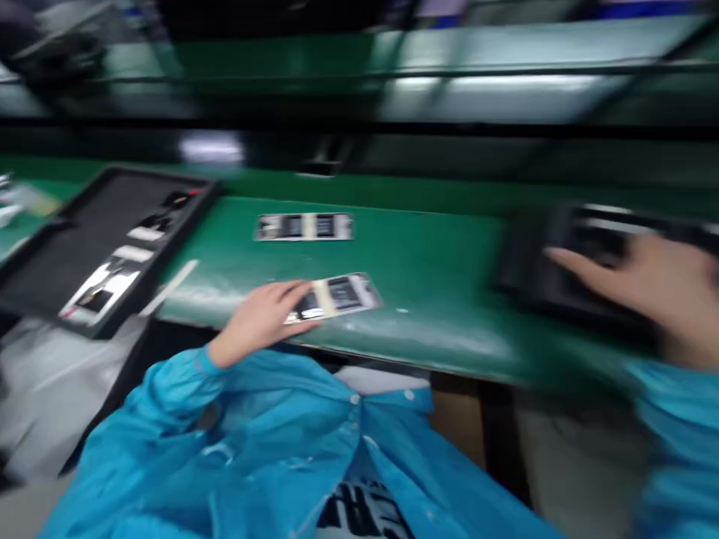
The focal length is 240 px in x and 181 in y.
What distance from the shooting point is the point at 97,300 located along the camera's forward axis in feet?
0.858

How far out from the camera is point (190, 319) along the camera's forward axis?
1.057 ft

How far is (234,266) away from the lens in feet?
1.198

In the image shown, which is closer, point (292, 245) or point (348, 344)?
point (348, 344)

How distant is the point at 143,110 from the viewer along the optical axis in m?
0.775

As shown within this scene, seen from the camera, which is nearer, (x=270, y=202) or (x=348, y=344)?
(x=348, y=344)

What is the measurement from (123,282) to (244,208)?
282mm

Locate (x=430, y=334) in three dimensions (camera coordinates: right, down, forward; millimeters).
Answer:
(88, 119, 391)

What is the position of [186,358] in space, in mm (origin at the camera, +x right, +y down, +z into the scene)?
(-228, 166, 268)

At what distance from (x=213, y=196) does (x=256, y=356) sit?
1.533 feet

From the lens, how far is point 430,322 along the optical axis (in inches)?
15.62

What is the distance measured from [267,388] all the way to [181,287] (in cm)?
29.0

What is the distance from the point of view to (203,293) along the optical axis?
0.338 meters

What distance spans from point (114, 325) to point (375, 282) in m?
0.434

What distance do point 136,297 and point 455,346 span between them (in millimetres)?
491

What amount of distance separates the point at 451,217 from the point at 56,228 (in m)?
0.785

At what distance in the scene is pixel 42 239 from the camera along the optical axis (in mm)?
287

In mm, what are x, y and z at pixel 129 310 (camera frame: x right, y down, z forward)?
(-369, 95, 289)

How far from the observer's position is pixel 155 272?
0.322 m

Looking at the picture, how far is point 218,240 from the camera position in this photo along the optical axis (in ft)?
1.237
